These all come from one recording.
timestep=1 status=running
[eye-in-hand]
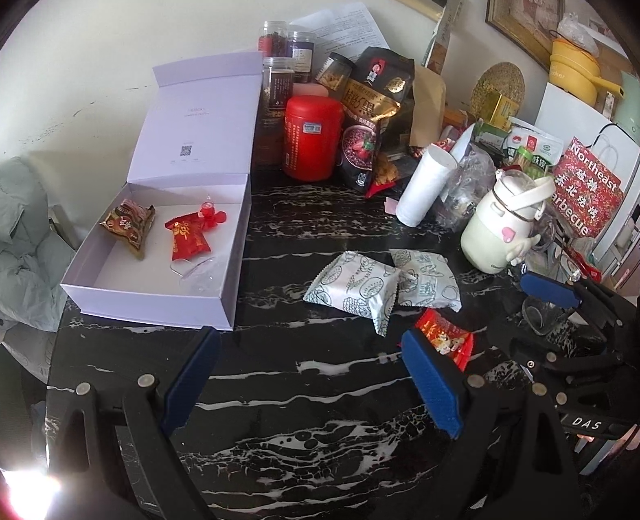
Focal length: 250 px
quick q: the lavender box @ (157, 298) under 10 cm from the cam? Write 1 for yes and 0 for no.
0
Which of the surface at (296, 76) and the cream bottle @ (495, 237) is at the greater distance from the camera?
the surface at (296, 76)
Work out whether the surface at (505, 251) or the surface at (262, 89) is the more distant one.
the surface at (262, 89)
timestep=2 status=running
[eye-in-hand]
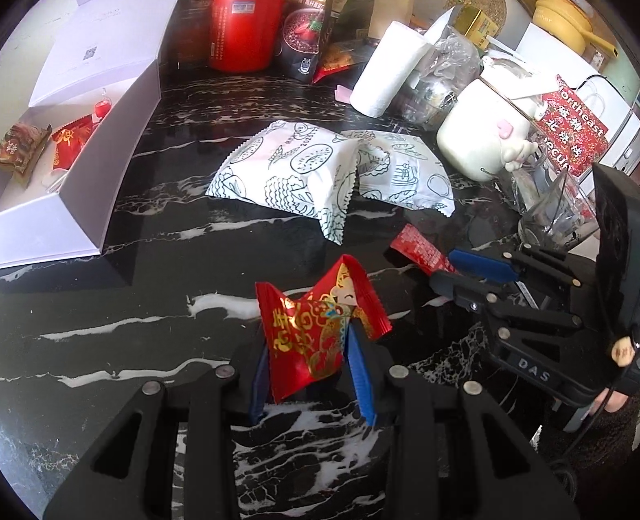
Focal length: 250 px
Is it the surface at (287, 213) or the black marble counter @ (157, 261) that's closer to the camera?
the black marble counter @ (157, 261)
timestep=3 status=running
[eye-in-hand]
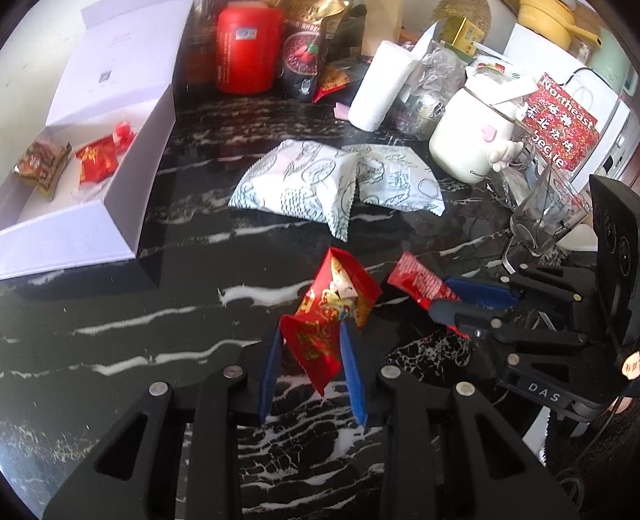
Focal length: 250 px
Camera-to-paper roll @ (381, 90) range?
26.3 cm
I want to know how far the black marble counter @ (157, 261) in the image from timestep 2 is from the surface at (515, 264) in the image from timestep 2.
24.1 cm
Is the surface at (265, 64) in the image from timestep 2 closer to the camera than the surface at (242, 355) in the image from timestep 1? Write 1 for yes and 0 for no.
0
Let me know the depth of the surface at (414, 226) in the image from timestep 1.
40.7 cm
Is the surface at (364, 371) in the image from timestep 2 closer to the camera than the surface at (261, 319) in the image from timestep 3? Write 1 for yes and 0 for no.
1
